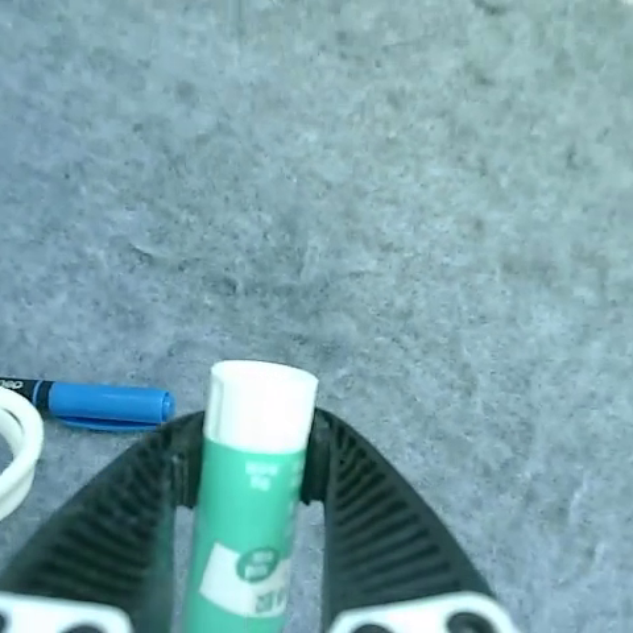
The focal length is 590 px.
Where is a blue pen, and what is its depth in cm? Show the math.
Pixel: (98, 408)
Edge pixels: (68, 425), (71, 384)
Apparent size = √((71 − 68)² + (425 − 384)²) = 41 px
Physical size ≈ 1.5 cm
Distance = focal length × physical size ÷ apparent size = 590 × 1.5 ÷ 41 = 21.6 cm
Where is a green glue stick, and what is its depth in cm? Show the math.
Pixel: (259, 414)
Edge pixels: (198, 493), (296, 507)
Apparent size = √((296 − 198)² + (507 − 493)²) = 99 px
Physical size ≈ 1.9 cm
Distance = focal length × physical size ÷ apparent size = 590 × 1.9 ÷ 99 = 11.3 cm
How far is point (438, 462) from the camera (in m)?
0.213
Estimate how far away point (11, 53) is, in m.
0.228
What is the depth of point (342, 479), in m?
0.107
